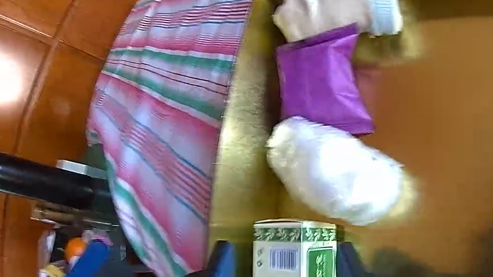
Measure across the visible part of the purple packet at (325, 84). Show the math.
Real span ≈ 4.3 cm
Edge pixels: (280, 92), (355, 79)
Span in pixels = √((355 - 280)² + (92 - 79)²) = 76 px
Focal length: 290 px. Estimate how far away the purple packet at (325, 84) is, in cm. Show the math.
Depth = focal length · real span / span in pixels = 290 · 4.3 / 76 = 16.4 cm
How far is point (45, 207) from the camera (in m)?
0.415
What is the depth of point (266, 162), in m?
0.174
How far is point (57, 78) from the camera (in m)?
0.580
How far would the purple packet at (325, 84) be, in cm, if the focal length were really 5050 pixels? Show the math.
Depth = focal length · real span / span in pixels = 5050 · 4.3 / 76 = 285.7 cm
